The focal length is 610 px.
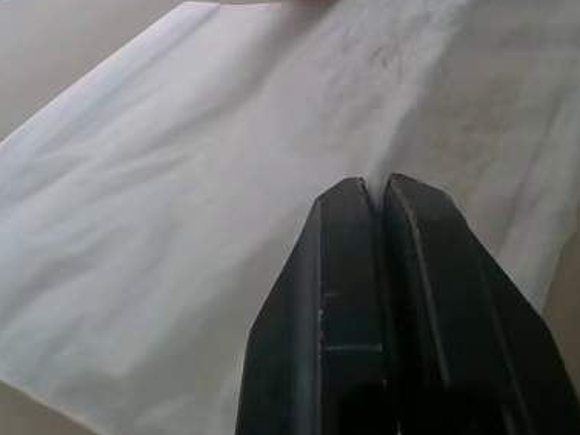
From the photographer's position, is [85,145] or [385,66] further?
[85,145]

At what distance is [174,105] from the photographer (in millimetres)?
252

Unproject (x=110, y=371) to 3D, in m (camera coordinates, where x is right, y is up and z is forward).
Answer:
(-0.044, -0.037, 0.152)

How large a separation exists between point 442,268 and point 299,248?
1.9 centimetres

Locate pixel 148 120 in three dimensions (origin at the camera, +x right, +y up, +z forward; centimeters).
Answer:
(-5.9, 4.1, 25.1)

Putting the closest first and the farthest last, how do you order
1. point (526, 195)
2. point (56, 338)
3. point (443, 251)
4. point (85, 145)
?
point (443, 251), point (526, 195), point (56, 338), point (85, 145)

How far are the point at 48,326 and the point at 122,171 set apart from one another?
0.233ft

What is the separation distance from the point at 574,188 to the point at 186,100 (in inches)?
6.63

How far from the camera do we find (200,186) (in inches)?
7.71

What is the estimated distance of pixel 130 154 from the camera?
0.772ft

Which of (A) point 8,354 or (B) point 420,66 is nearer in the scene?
(B) point 420,66

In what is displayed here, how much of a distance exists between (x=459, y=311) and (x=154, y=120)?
8.11 inches

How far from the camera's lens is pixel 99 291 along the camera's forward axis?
17.9 centimetres

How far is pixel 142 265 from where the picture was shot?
0.18 m

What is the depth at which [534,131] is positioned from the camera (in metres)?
0.13

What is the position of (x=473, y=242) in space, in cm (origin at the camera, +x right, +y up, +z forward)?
(2.3, -0.3, 7.4)

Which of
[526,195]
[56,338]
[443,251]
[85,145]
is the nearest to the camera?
[443,251]

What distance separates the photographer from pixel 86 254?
0.19 m

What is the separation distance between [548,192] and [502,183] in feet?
0.03

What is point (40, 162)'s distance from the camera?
0.26m

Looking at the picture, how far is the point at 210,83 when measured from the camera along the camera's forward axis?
255 mm

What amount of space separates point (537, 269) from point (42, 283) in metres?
0.15
